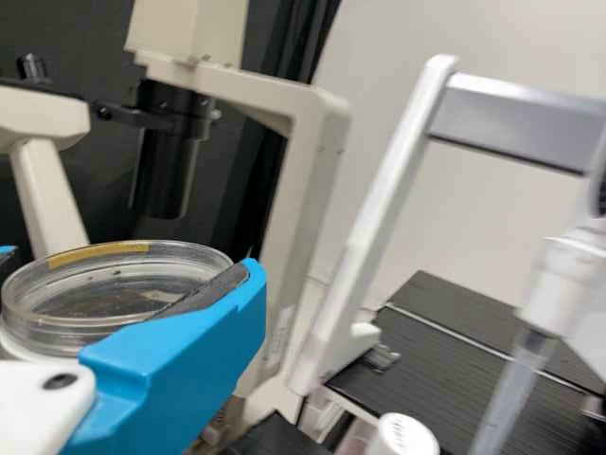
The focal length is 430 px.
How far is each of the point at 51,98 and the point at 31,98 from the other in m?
0.018

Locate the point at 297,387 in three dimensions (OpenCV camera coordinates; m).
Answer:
(-0.004, 0.127, 0.341)

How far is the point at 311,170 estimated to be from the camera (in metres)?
0.283

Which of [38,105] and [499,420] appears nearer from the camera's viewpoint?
[499,420]

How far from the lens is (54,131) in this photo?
396mm

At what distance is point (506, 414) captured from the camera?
0.867 ft

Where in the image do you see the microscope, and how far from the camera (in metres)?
[312, 160], 0.282 metres

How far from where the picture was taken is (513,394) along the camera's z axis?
0.859ft

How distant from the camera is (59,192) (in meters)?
0.390

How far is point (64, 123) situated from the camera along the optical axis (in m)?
0.404

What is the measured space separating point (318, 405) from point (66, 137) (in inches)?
13.37

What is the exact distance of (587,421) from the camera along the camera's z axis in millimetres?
399

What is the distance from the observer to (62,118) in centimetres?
40.2

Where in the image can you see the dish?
(104,296)

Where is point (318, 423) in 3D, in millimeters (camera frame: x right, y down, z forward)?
(14, 171, 373)

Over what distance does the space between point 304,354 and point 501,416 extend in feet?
0.470

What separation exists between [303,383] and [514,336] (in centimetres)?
35.2
